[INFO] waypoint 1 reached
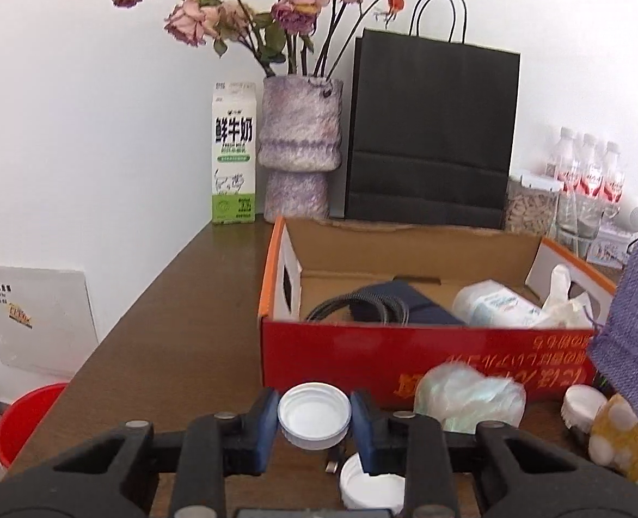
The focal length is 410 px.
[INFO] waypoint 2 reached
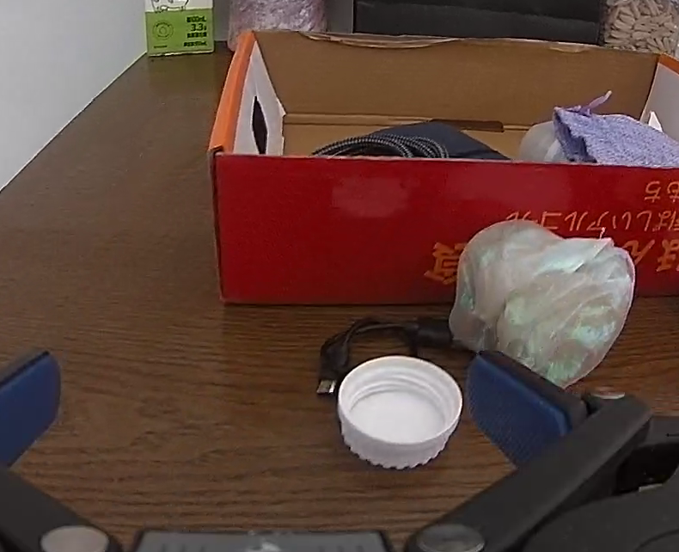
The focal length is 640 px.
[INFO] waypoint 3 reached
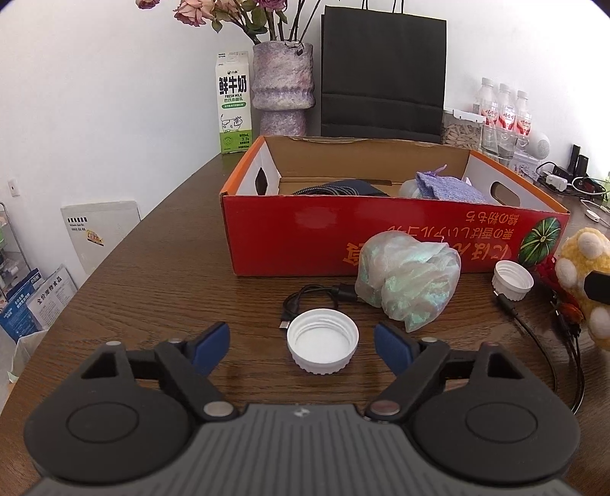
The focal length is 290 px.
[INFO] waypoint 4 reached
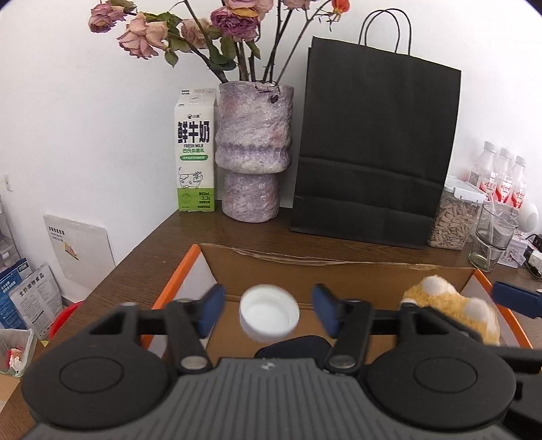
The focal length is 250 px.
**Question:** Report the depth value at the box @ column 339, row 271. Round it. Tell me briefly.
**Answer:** It's 25 centimeters away.

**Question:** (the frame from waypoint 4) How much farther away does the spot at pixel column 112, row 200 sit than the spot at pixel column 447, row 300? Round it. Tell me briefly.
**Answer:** 47 centimeters behind.

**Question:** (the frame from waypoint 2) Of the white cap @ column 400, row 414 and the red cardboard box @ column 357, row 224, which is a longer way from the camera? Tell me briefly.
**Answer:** The red cardboard box, it's more distant.

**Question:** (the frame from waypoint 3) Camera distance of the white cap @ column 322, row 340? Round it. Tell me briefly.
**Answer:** It's roughly 16 centimeters from the lens.

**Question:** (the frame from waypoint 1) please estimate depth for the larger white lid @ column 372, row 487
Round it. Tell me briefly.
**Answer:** Estimated at 19 centimeters.

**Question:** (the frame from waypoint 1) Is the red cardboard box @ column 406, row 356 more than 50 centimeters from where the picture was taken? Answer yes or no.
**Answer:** No.

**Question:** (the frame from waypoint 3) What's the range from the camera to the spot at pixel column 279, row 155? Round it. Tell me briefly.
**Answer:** It's roughly 39 centimeters from the lens.

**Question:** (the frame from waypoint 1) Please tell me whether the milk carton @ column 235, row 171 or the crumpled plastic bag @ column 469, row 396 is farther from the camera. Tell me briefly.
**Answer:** It's the milk carton.

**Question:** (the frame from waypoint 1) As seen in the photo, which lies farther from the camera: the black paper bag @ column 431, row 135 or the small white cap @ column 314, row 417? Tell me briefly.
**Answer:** That would be the black paper bag.

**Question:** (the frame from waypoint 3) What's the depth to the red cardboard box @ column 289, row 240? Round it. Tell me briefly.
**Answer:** Estimated at 20 centimeters.

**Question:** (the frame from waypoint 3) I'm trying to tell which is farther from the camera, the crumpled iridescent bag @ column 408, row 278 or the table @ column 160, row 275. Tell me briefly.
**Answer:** Probably the table.

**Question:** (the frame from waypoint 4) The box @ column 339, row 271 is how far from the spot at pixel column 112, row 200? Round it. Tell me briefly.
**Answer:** My estimate is 67 centimeters.

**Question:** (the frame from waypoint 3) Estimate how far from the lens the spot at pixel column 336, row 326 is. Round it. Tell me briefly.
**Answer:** Roughly 17 centimeters from the viewpoint.

